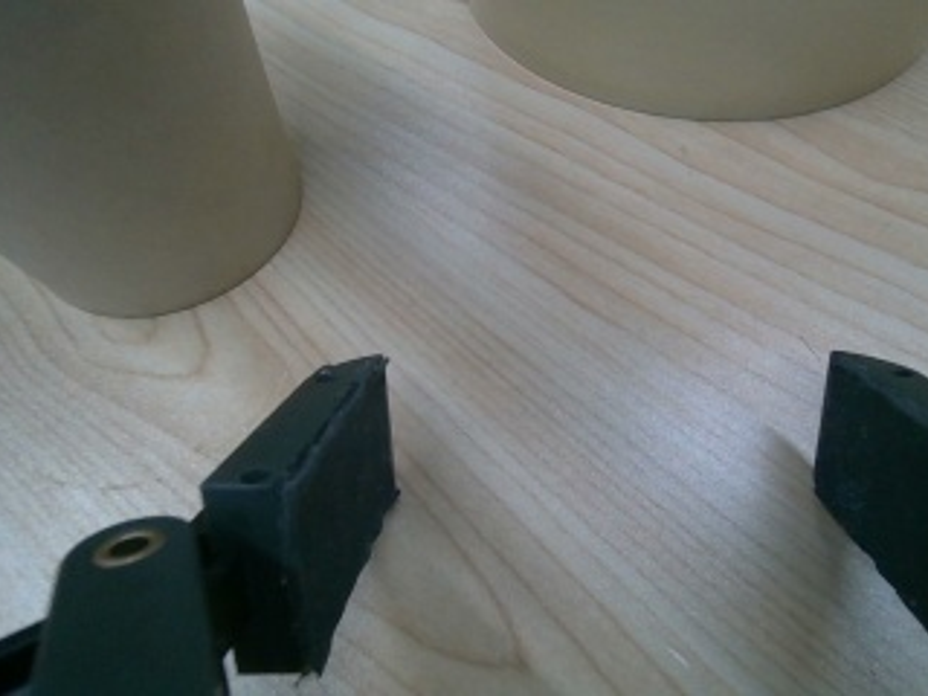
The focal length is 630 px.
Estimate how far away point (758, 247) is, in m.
0.129
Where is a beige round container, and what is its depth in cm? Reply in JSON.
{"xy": [706, 59], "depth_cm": 13.3}
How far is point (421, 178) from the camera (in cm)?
13.8
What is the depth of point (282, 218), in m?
0.126
